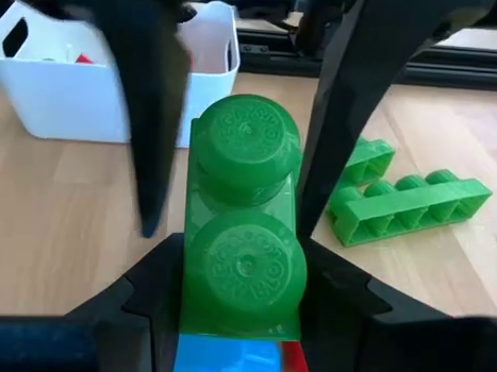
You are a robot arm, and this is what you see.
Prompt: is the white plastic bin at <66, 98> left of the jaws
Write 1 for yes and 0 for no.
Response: 1

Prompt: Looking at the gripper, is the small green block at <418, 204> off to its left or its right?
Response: right

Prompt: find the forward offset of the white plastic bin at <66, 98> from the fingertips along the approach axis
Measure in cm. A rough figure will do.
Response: 18 cm

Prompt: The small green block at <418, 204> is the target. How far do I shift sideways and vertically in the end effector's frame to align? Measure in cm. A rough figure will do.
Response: right: 15 cm / down: 5 cm

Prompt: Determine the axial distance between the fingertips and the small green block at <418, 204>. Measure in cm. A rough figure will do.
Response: 14 cm

